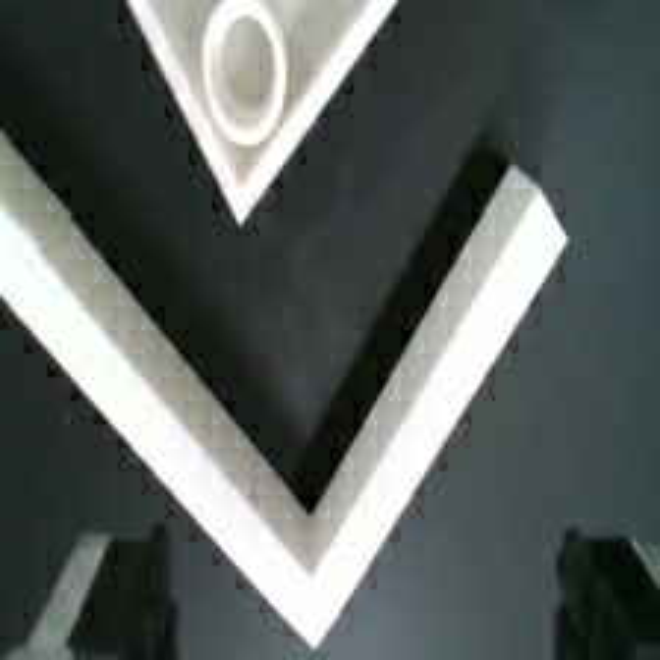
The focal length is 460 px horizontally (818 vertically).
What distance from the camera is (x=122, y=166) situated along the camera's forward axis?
0.216 metres

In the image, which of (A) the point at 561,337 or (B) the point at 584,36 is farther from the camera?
(A) the point at 561,337

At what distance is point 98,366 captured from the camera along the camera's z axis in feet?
0.681

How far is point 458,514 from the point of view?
0.271m

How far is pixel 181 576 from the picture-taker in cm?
26.8

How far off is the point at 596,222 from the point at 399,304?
102mm

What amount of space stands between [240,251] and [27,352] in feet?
0.364

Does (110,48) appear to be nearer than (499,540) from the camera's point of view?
Yes

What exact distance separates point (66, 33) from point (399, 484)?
0.621 ft

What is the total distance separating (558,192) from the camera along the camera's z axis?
0.233 metres

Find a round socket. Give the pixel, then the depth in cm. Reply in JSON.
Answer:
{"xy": [246, 60], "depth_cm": 20.9}

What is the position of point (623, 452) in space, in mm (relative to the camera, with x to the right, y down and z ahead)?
(166, 41, 268)

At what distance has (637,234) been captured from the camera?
0.240 m

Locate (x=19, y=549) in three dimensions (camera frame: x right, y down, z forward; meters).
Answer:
(-0.175, 0.070, 0.259)

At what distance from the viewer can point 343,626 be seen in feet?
0.926

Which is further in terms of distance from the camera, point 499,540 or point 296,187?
point 499,540

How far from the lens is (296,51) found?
208 mm

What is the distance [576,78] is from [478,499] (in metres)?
0.135
